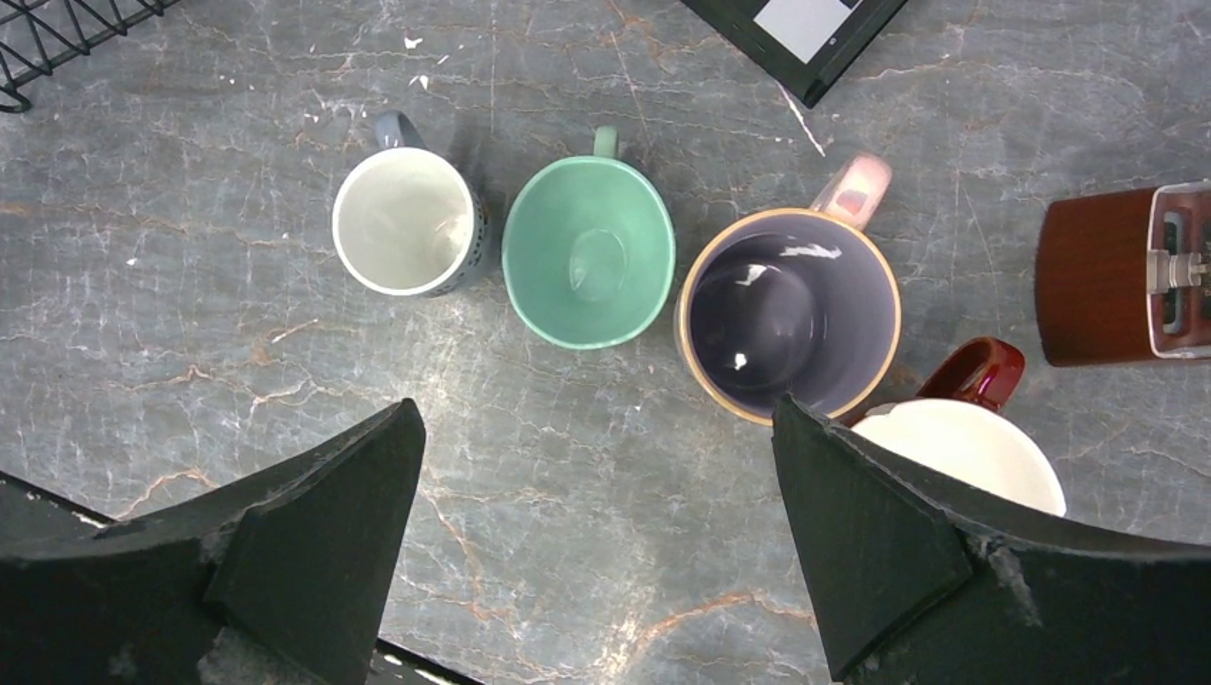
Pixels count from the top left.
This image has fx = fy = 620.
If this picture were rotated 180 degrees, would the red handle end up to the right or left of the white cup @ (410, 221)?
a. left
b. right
a
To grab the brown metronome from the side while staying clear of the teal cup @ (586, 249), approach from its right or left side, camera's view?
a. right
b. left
a
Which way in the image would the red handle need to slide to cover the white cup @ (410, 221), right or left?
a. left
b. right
a
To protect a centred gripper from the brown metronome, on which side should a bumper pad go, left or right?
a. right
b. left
a
